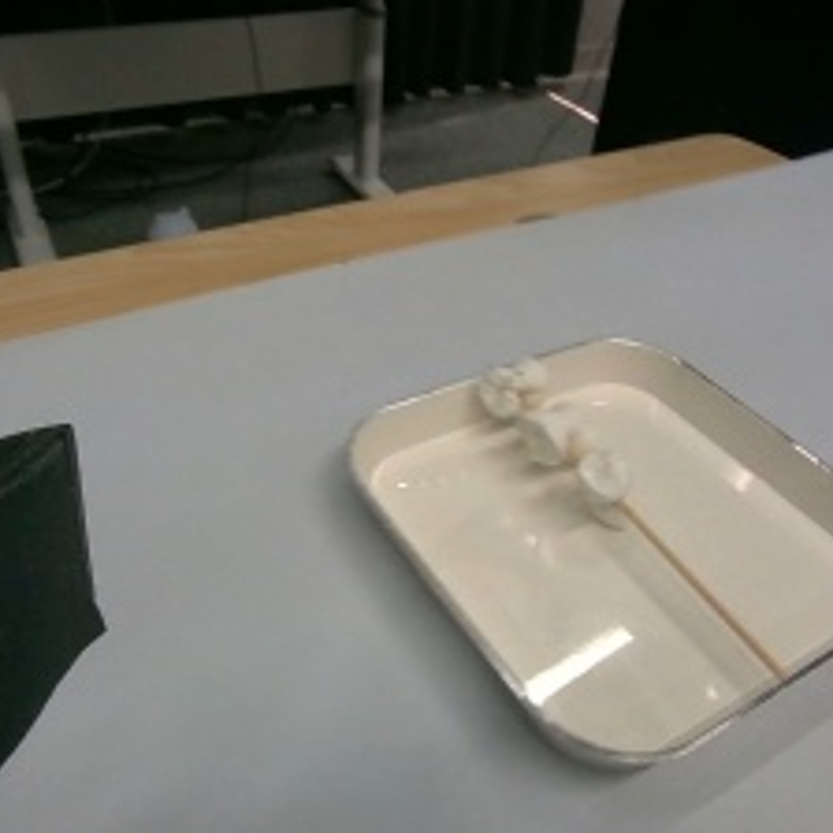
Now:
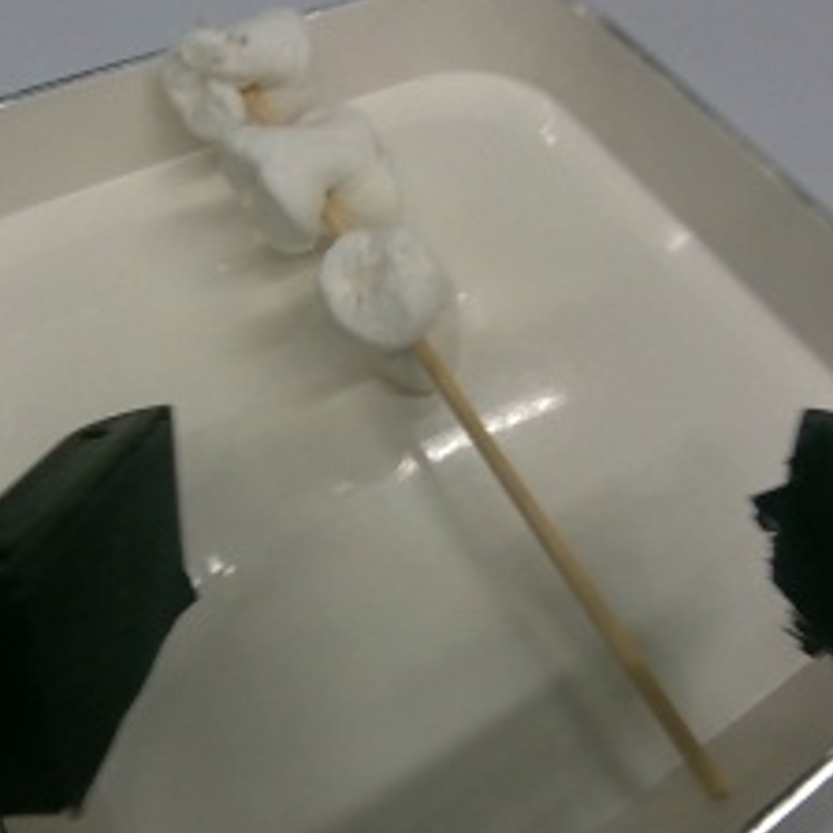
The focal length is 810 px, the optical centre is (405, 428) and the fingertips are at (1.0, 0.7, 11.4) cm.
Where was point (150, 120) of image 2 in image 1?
[466, 408]
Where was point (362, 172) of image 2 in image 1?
[582, 429]
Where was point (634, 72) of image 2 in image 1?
[696, 383]
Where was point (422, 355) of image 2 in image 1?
[622, 508]
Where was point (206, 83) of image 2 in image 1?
[502, 391]
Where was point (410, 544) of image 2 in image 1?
[625, 595]
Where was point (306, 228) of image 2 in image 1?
[561, 453]
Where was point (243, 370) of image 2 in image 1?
[530, 518]
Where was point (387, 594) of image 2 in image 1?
[618, 612]
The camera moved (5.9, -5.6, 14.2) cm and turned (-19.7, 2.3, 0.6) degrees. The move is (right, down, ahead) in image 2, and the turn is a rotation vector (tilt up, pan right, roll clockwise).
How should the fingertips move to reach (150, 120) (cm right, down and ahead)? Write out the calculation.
Match in image 1: (466, 408)
Lens distortion: small
With the camera's turn undone = (466, 408) rotated by (19.7, -2.3, -0.6) degrees = (434, 115)
Parallax in x = 434 - 150 = 284 px
Pixels from centre = 434 - 405 = 29 px
Depth = (focal length * move right - pixels from centre * move ahead) / parallax = (810 * 5.9 - 29 * 14.2) / 284 = (4779 - 411.8) / 284 = 4367.2 / 284 = 15.4 cm
Right of the camera = (x - centre x) * depth / focal length = (150 - 405) * 15.4 / 810 = -4.8 cm
Down from the camera = (y - centre y) * depth / focal length = (120 - 428) * 15.4 / 810 = -5.9 cm
Offset = (right, down, depth) - fingertips = (-4.8, -5.9, 15.4) - (1.0, 0.7, 11.4) = (-5.8, -6.6, 4.0) cm
Would closing now pinch that exact spot? no
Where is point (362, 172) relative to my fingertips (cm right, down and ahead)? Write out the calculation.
Match in image 1: (582, 429)
Lens distortion: small
With the camera's turn undone = (582, 429) rotated by (19.7, -2.3, -0.6) degrees = (556, 138)
Parallax in x = 556 - 362 = 194 px
Pixels from centre = 556 - 405 = 151 px
Depth = (focal length * move right - pixels from centre * move ahead) / parallax = (810 * 5.9 - 151 * 14.2) / 194 = (4779 - 2144.2) / 194 = 2634.8 / 194 = 13.6 cm
Right of the camera = (x - centre x) * depth / focal length = (362 - 405) * 13.6 / 810 = -0.7 cm
Down from the camera = (y - centre y) * depth / focal length = (172 - 428) * 13.6 / 810 = -4.3 cm
Offset = (right, down, depth) - fingertips = (-0.7, -4.3, 13.6) - (1.0, 0.7, 11.4) = (-1.7, -5.0, 2.2) cm
Would closing now pinch that exact spot? no
